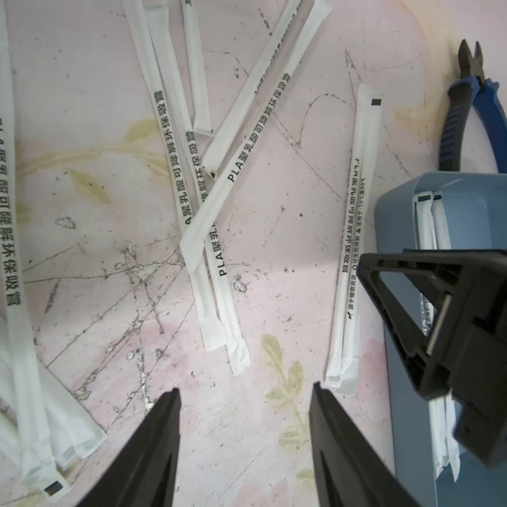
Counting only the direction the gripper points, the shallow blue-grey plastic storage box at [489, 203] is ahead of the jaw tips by 0.24 m.
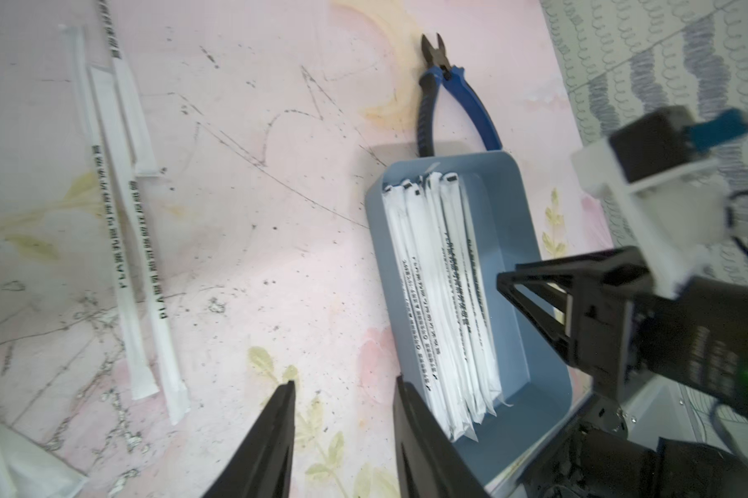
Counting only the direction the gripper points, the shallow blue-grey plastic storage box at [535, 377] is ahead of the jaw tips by 0.16 m.
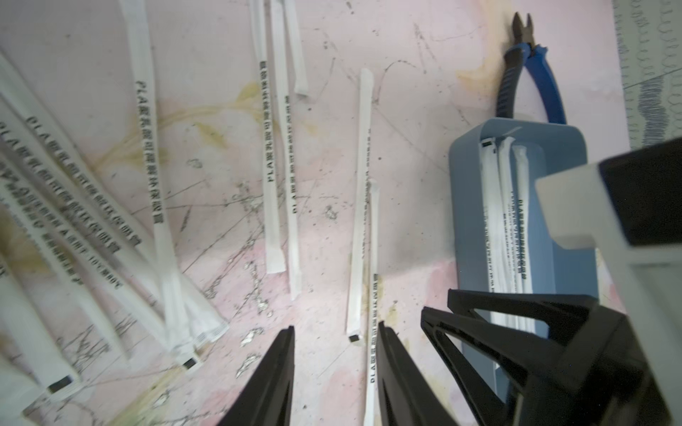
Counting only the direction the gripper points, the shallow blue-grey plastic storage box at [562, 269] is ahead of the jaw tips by 0.18 m.
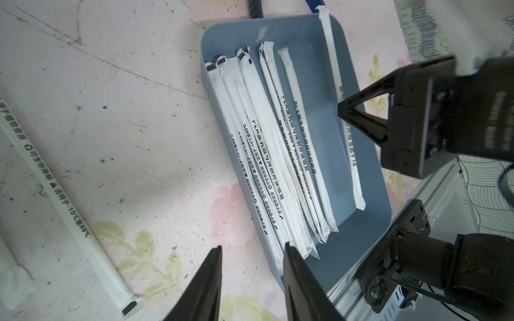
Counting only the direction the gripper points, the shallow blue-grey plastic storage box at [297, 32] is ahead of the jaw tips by 0.19 m.
